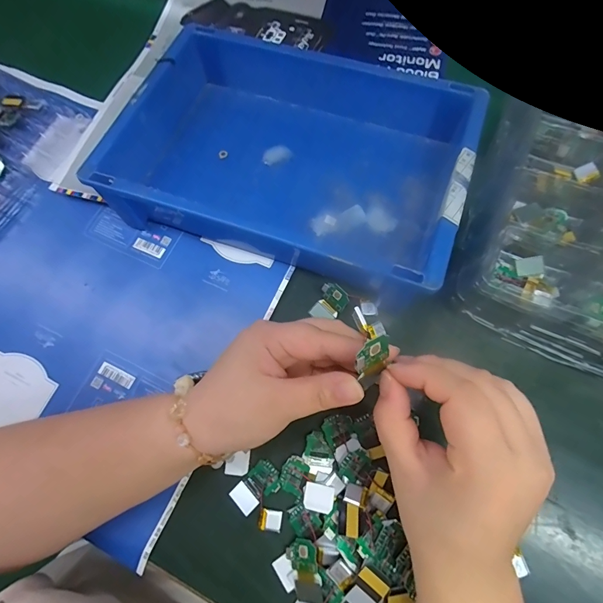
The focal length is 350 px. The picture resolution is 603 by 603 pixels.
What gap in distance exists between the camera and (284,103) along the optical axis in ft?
1.30

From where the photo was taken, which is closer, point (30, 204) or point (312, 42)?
point (30, 204)

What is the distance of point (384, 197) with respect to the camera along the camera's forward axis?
33.8 cm

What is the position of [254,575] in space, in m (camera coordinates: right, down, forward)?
(-0.035, 0.202, 0.261)

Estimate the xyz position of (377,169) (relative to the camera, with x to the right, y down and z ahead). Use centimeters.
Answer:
(7.6, -13.1, 35.2)

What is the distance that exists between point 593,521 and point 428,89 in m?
0.38

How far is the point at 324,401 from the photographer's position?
0.20 metres

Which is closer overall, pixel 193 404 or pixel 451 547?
pixel 451 547

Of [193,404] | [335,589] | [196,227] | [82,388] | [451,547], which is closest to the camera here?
[451,547]

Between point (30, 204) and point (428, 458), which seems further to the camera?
point (30, 204)

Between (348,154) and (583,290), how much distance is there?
0.766 ft

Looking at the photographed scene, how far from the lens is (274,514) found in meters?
0.27

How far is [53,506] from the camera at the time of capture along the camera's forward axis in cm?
21.5

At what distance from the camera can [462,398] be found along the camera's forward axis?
169 millimetres

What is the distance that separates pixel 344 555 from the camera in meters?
0.25

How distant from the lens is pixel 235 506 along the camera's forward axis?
274 millimetres

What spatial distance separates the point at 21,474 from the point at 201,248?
0.21 metres

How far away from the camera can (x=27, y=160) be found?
0.38 m

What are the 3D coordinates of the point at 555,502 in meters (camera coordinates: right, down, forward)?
(0.191, 0.151, 0.266)

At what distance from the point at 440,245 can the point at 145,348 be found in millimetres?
260

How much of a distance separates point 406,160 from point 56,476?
0.39 metres

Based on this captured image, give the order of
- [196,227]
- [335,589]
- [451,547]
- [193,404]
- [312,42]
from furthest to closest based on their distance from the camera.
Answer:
[312,42], [196,227], [335,589], [193,404], [451,547]

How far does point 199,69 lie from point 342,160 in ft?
0.62
